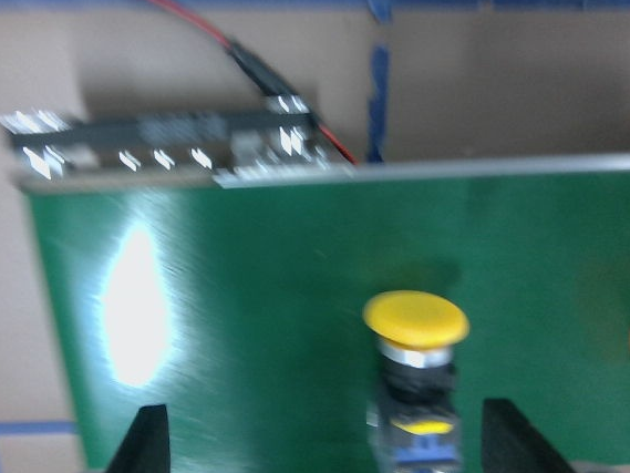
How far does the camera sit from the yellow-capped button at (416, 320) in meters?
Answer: ~0.207 m.
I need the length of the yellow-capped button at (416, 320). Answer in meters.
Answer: ~0.041 m.
